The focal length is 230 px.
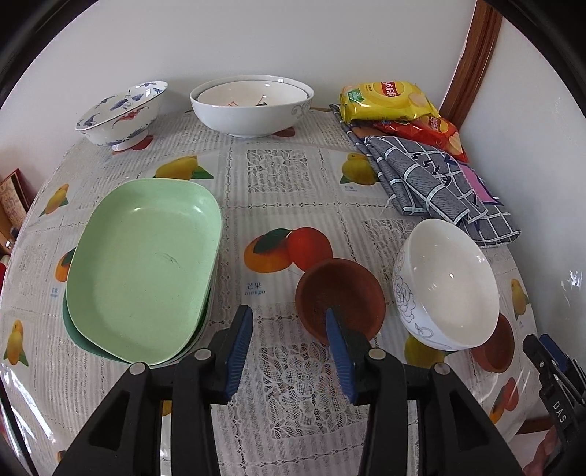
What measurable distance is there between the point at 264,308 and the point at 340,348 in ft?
0.347

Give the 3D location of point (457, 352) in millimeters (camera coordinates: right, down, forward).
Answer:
(180, 104, 173)

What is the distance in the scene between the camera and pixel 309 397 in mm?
148

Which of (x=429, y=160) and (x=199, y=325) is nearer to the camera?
(x=199, y=325)

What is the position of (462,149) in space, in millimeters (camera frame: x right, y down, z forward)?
(345, -209, 312)

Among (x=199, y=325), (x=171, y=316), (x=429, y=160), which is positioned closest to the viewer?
(x=199, y=325)

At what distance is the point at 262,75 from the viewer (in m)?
0.333

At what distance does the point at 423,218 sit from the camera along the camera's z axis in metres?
0.263

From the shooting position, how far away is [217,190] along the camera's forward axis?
0.246m

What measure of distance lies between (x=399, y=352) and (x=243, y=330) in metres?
0.152

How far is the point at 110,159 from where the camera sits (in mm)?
267

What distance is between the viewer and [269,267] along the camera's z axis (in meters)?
0.203

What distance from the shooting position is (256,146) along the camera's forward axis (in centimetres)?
28.8

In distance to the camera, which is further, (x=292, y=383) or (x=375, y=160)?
(x=375, y=160)

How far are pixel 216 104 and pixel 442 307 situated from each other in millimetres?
448

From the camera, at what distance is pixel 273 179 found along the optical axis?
0.873 feet

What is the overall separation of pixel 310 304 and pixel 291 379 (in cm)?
6.1
